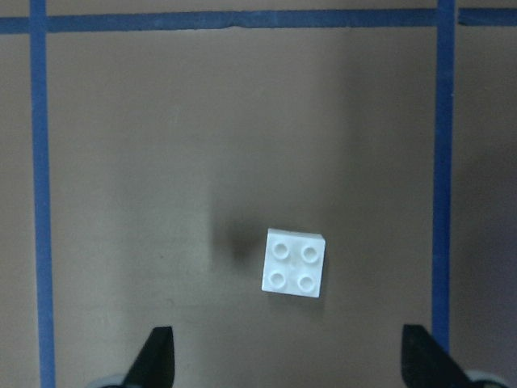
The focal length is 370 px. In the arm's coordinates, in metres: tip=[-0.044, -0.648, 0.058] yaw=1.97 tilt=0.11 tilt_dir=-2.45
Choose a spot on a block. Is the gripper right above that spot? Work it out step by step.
Block: pixel (293, 262)
Spot straight below the gripper: (285, 291)
Error right in the picture ≈ 0.004 m
Error up in the picture ≈ 0.021 m
Picture right, in the arm's axes = (cos(yaw), sin(yaw)) = (cos(1.97), sin(1.97)) = (-0.389, 0.921)
Picture up, in the arm's axes = (-sin(yaw), cos(yaw)) = (-0.921, -0.389)
Move = error right · picture right + error up · picture up = 0.004 · (-0.389, 0.921) + 0.021 · (-0.921, -0.389) = (-0.021, -0.004) m
Target = tip + move = (-0.044, -0.648) + (-0.021, -0.004) = (-0.065, -0.652) m
Distance to move = √((-0.021)² + (-0.004)²) = 0.021 m
Lined up (within 0.02 m)? 0.021 ≥ 0.02, so no
